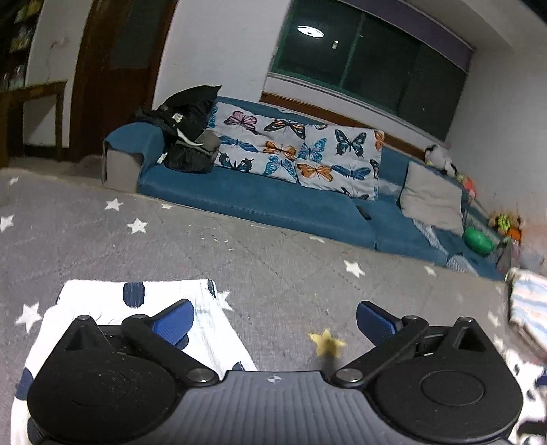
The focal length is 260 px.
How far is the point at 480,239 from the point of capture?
54.19 inches

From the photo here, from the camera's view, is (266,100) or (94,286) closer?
(94,286)

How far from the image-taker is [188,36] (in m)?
1.295

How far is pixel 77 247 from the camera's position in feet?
0.543

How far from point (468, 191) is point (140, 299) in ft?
8.091

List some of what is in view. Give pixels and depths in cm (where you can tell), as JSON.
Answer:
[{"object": "yellow star", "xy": [327, 342], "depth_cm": 16.7}, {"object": "grey starred mat", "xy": [274, 246], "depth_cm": 25.0}, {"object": "white dotted shorts", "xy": [144, 308]}]

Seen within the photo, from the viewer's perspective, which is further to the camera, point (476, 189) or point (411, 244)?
point (476, 189)

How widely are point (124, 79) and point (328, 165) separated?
178.7 cm

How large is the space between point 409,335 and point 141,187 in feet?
3.751

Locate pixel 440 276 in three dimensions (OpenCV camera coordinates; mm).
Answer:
(231, 53, 298)

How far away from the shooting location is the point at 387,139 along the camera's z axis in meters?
1.923

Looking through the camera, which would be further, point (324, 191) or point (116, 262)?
point (324, 191)

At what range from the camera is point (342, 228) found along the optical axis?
113.3 centimetres

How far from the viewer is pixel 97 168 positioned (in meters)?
1.743

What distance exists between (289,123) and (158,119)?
2.610 feet

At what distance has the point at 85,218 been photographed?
0.198 metres

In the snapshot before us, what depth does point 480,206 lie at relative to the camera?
170.0 centimetres

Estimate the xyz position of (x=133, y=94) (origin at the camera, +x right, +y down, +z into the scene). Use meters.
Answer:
(-1.147, -1.167, 1.573)
